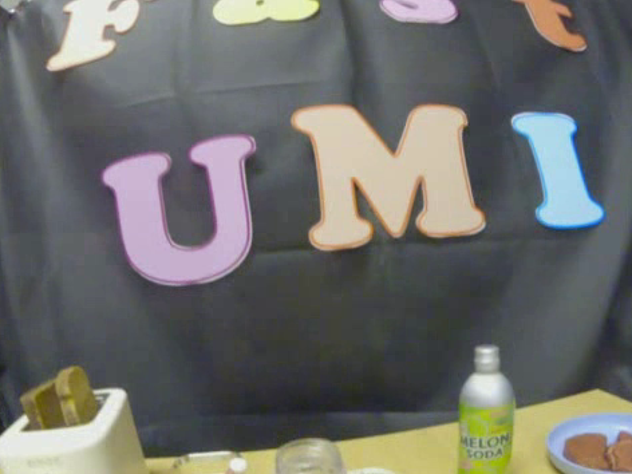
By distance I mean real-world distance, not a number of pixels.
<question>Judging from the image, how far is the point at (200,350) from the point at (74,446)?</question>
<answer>Straight line: 44.6 centimetres.</answer>
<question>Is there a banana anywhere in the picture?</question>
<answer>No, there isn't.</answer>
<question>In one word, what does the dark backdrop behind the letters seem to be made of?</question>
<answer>Fabric</answer>
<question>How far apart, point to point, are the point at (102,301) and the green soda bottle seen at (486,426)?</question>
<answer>Straight line: 67.5 centimetres.</answer>
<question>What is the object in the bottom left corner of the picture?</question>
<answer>It is a white toaster.</answer>
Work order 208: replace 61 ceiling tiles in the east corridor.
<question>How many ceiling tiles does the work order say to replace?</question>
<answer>The work order says to replace 61 ceiling tiles.</answer>
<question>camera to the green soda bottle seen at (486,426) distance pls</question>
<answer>Somewhere near 36.7 centimetres.</answer>
